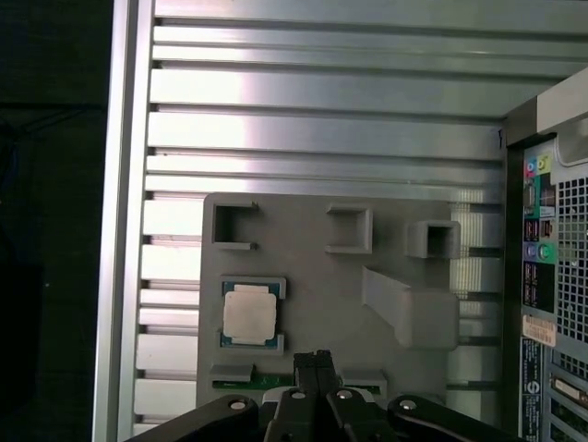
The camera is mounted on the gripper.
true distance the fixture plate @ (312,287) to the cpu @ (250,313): 6 cm
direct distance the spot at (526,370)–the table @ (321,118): 28 cm
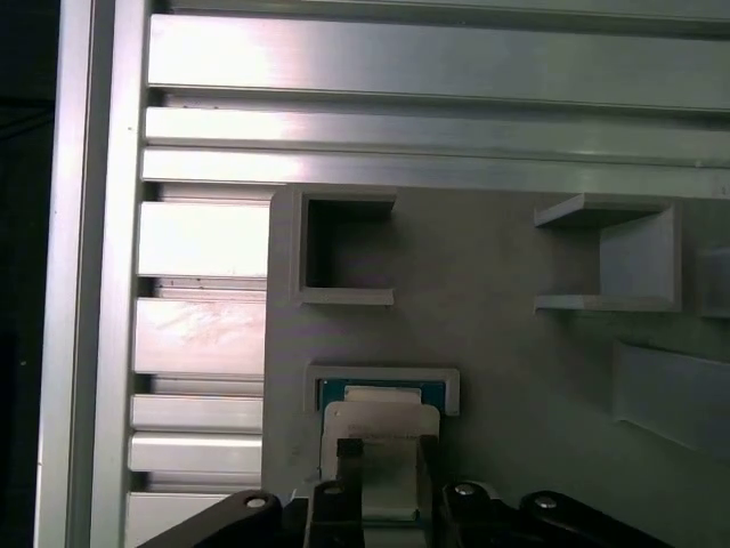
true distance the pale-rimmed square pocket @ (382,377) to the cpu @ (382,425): 2 cm
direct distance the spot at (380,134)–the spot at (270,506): 15 cm
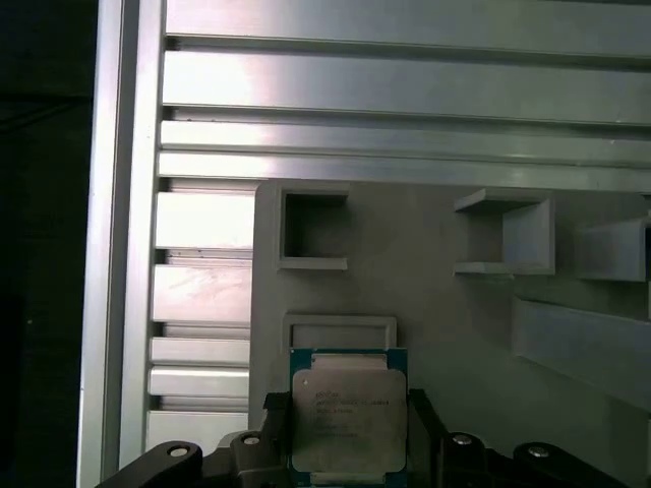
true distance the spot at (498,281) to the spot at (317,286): 10 cm
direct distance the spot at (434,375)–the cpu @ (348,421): 8 cm
